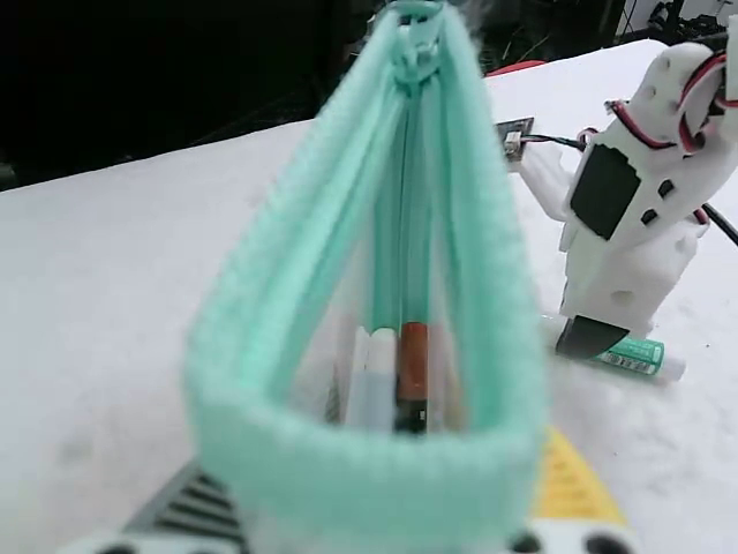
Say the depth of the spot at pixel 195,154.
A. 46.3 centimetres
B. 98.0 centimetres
A

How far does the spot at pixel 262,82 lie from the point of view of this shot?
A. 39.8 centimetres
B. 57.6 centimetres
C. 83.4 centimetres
B

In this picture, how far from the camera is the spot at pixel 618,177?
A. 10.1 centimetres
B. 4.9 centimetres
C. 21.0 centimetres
C

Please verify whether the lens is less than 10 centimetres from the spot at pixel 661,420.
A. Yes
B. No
B

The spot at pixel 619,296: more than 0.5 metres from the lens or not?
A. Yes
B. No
B

